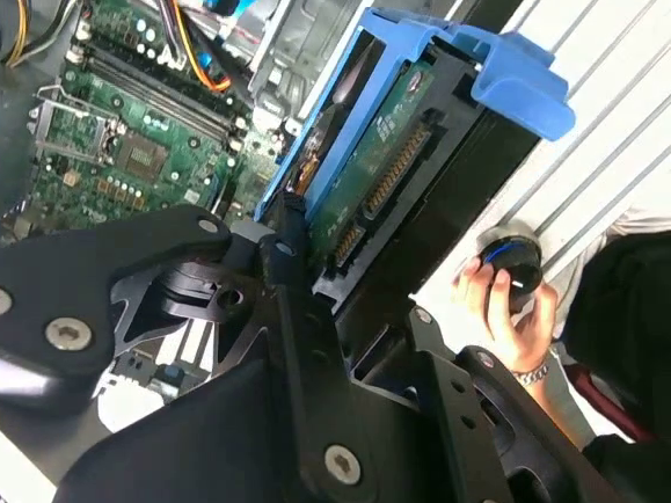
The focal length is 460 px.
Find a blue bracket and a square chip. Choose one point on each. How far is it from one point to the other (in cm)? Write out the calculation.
Blue bracket: pixel (517, 86), depth ≈ 9.5 cm
Square chip: pixel (141, 157), depth ≈ 43.5 cm
Difference across the image ≈ 20.4 cm
Depth difference = 43.5 - 9.5 = 34.0 cm
Straight-line distance = √(difference across the image² + depth difference²) = √(20.4² + 34.0²) = 39.7 cm
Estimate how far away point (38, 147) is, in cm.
43.2
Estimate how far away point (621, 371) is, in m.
0.750
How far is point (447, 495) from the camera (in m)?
0.070
